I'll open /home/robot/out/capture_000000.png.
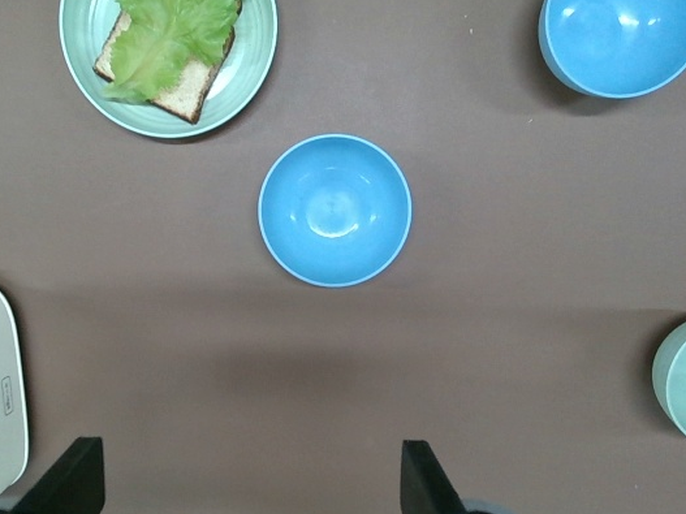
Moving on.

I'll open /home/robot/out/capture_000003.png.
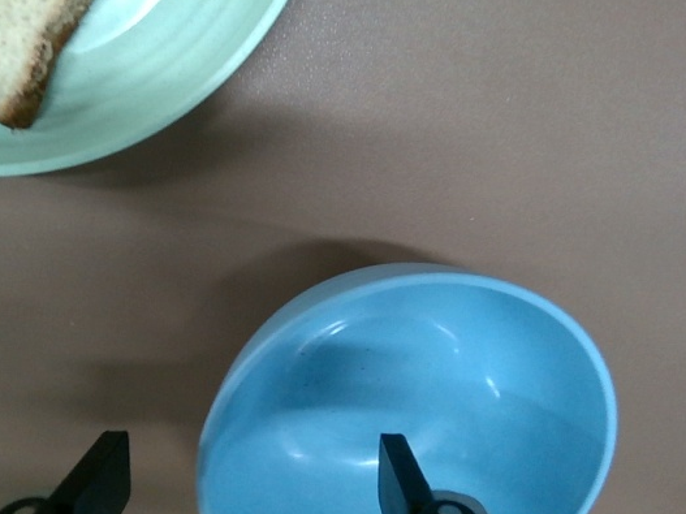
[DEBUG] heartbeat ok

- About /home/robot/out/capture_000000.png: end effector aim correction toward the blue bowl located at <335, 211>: right: 0.057 meters; up: 0.081 meters
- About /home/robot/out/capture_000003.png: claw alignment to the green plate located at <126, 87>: left: 0.040 meters; up: 0.117 meters
